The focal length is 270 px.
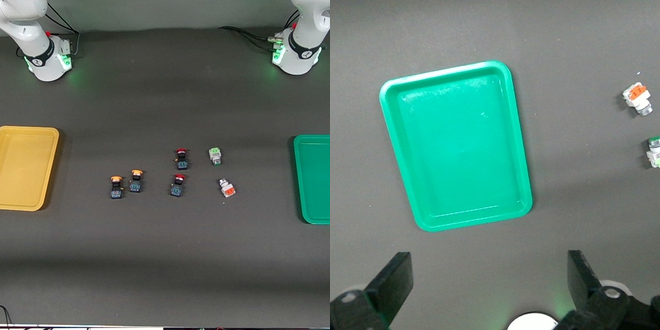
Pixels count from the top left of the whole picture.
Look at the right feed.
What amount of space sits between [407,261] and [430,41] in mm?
496

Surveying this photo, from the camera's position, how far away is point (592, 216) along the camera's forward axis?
0.616 m

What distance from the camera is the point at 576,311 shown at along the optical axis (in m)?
0.085

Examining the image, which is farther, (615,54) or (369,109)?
(369,109)

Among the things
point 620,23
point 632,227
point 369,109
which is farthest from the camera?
point 632,227

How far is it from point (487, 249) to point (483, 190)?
15.3 centimetres

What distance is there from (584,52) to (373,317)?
567 mm

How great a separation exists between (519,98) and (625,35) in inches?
9.61

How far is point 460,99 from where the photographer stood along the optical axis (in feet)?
1.831

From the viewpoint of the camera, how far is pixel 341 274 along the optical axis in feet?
2.209

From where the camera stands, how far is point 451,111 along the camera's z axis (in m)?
0.564

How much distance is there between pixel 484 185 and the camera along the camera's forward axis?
60.3 cm

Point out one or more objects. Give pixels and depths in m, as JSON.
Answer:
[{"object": "green tray", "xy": [457, 144], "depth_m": 0.581}]

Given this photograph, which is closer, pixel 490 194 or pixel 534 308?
pixel 490 194

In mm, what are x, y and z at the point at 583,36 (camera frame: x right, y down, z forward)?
(176, -257, 522)

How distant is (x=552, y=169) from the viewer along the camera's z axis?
0.591m

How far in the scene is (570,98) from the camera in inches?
21.75

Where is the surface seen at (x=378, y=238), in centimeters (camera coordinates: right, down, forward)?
(-27.9, 17.7, 64.6)
